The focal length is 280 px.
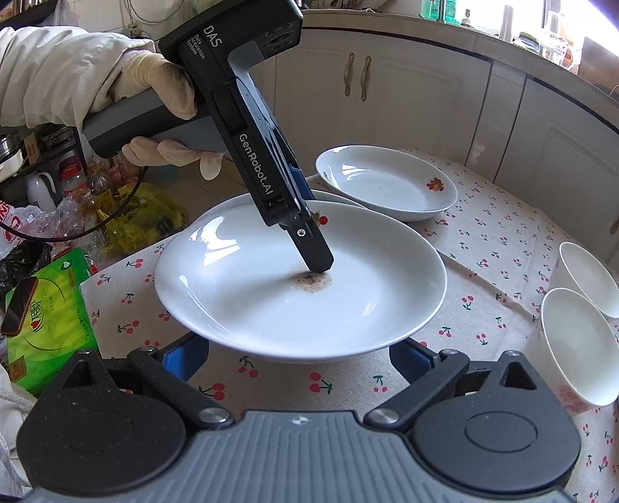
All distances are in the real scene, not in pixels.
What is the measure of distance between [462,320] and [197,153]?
24.5 centimetres

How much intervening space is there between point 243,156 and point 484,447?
0.480 ft

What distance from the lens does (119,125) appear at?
0.17 meters

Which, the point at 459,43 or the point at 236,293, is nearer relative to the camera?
the point at 236,293

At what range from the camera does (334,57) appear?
2.329 ft

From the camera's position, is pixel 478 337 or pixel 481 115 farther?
pixel 481 115

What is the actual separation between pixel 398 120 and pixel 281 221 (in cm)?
71.1

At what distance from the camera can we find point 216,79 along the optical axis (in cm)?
13.0

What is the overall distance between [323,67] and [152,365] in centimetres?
95.8

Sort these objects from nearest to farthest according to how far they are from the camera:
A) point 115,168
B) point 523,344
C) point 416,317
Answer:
point 416,317 → point 523,344 → point 115,168

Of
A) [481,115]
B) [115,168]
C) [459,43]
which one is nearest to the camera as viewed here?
[459,43]

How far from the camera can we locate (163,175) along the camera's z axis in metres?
1.40

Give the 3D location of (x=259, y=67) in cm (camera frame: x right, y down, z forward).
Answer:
(-15.9, -78.0, 94.2)

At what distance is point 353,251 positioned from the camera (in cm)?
19.2

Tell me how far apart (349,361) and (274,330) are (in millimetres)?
71

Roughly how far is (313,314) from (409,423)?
0.10m

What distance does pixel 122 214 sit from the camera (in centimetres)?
100.2

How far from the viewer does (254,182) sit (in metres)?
0.14

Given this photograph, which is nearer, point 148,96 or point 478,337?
point 148,96

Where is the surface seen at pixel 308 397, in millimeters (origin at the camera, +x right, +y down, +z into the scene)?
(5, 81, 165)

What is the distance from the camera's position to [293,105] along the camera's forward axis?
938mm

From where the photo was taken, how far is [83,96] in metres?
0.14

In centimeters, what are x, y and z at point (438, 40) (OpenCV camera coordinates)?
(31.4, -51.1, 44.7)
